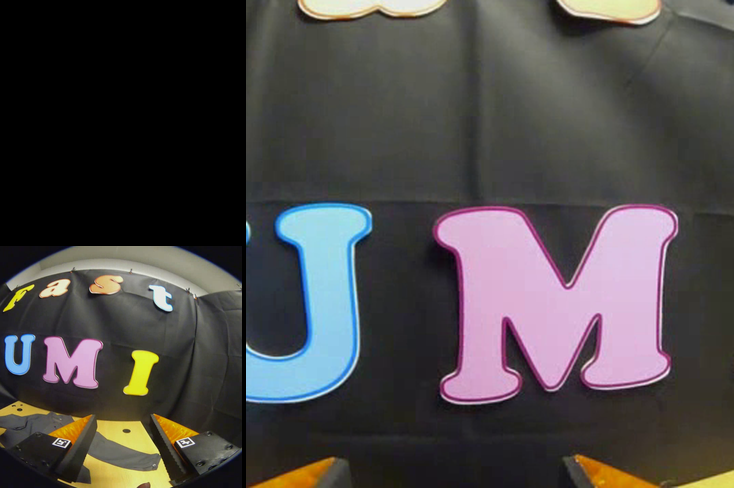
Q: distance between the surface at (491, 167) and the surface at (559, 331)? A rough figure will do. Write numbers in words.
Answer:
twenty-eight centimetres
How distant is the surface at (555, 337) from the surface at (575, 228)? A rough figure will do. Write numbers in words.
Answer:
eighteen centimetres
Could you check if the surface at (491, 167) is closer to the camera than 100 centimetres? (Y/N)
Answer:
Y
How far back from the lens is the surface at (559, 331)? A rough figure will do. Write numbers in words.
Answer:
sixty centimetres
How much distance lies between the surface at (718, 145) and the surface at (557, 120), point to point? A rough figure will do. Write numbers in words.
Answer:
twenty-eight centimetres
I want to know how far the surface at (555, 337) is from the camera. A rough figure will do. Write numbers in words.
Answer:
sixty centimetres
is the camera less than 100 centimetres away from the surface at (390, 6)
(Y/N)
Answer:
Y
